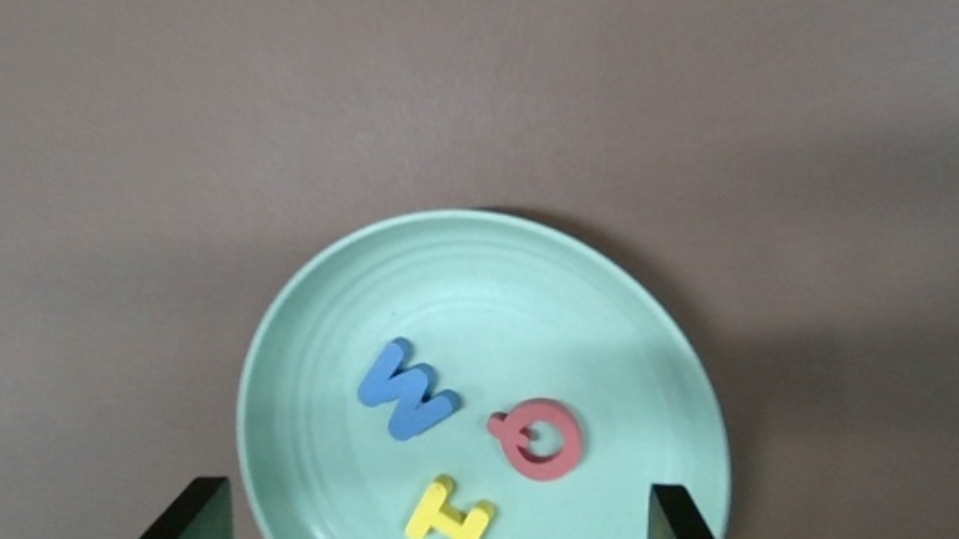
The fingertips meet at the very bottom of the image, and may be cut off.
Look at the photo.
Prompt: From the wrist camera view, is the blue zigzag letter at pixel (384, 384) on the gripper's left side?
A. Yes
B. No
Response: A

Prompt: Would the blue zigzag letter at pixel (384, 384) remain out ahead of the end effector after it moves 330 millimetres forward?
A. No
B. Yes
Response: A

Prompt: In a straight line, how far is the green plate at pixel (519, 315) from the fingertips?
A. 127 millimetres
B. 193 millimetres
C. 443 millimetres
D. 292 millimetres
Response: A

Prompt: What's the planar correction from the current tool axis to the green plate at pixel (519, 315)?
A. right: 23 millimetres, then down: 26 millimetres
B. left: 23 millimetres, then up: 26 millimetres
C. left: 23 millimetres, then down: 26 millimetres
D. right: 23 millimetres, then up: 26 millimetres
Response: D

